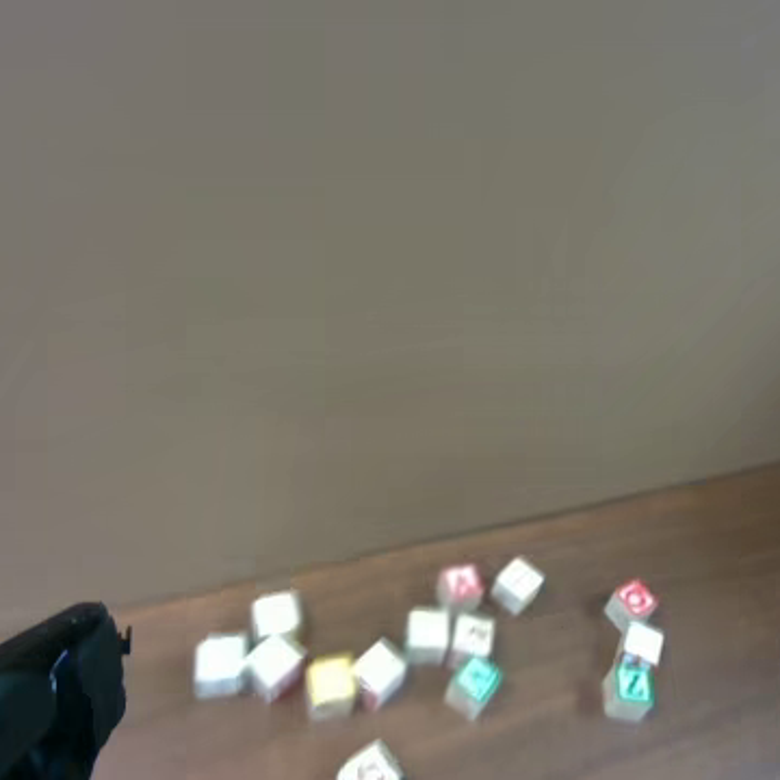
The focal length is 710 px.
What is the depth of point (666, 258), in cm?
51.3
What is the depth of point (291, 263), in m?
0.394
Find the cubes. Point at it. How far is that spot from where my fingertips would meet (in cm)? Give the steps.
Where the fingertips would meet: pixel (457, 640), depth ≈ 9.5 cm
Cubes: pixel (469, 687), depth ≈ 51.9 cm
Ahead = object depth - fingertip depth = 51.9 - 9.5 = 42.4 cm
Right of the fingertips ≈ 0.4 cm
Down from the fingertips ≈ 18.6 cm
Total distance = sqrt(ahead^2 + right^2 + down^2) = sqrt(42.4^2 + 0.4^2 + 18.6^2) = 46.3 cm
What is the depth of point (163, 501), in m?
0.483
